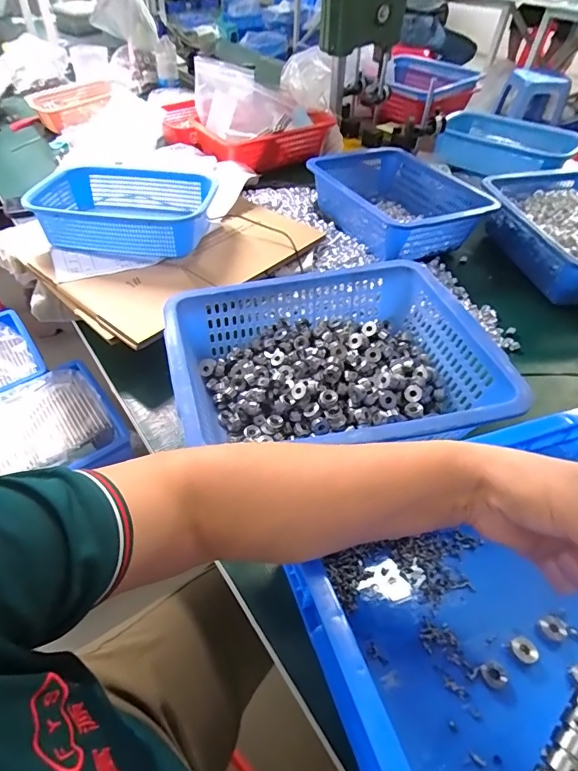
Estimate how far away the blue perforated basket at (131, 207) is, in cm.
76.3
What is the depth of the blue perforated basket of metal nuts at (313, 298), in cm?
54.4
